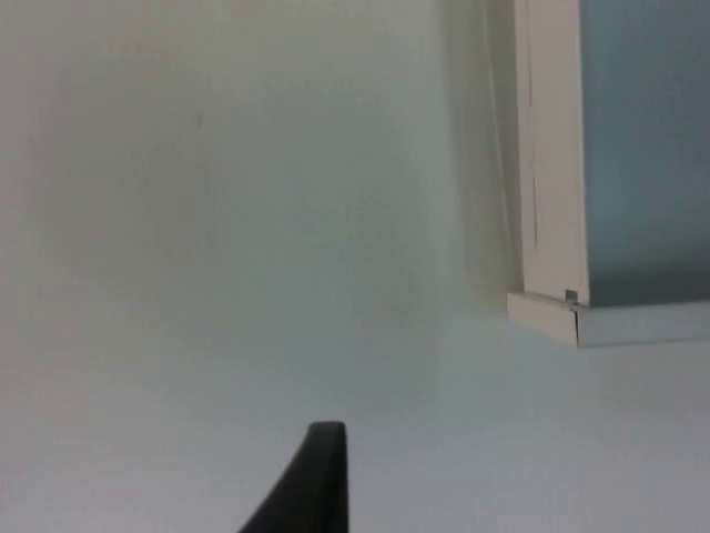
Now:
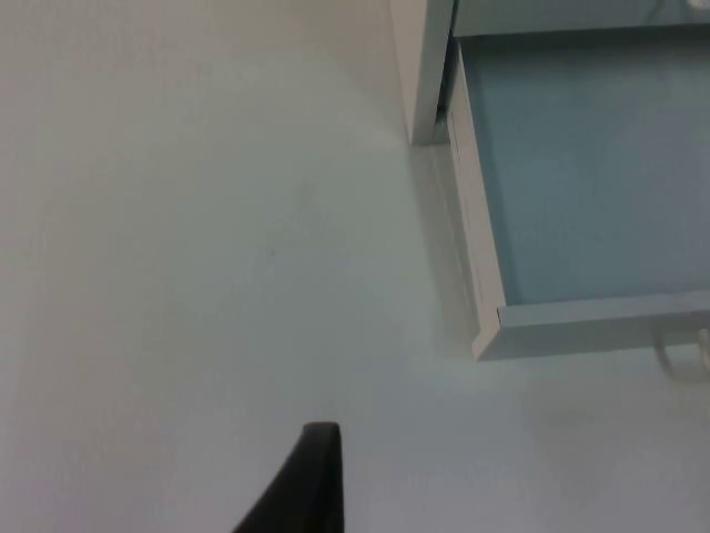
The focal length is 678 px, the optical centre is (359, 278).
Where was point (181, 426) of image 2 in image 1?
[81, 414]
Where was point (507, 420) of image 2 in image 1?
[544, 413]
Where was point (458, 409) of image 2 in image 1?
[477, 396]
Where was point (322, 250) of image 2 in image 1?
[287, 137]
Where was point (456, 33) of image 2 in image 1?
out of view
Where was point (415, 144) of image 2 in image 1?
out of view
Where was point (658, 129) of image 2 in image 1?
out of view
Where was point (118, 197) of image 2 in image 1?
out of view
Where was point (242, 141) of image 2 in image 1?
out of view
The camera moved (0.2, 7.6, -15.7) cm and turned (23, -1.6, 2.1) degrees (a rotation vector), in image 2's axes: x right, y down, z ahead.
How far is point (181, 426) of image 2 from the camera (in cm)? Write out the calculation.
In image 1: (81, 414)
Lens distortion: small
Without the rotation = (81, 414) rotated by (-23, 1.6, -2.1) degrees = (65, 750)
Shift in y = 750 − 426 = 324 px
Pixels from centre = 750 − 278 = 472 px
Depth = (focal length × move down − pixels from centre × move ahead) ÷ shift = (678 × 7.6 − 472 × (-15.7)) ÷ 324 = (5152.8 − (-7410.4)) ÷ 324 = 12563.2 ÷ 324 = 38.8 cm
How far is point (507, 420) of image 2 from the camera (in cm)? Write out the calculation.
In image 1: (544, 413)
Lens distortion: small
Without the rotation = (544, 413) rotated by (-23, 1.6, -2.1) degrees = (613, 733)
Shift in y = 733 − 420 = 313 px
Pixels from centre = 733 − 278 = 455 px
Depth = (focal length × move down − pixels from centre × move ahead) ÷ shift = (678 × 7.6 − 455 × (-15.7)) ÷ 313 = (5152.8 − (-7143.5)) ÷ 313 = 12296.3 ÷ 313 = 39.3 cm
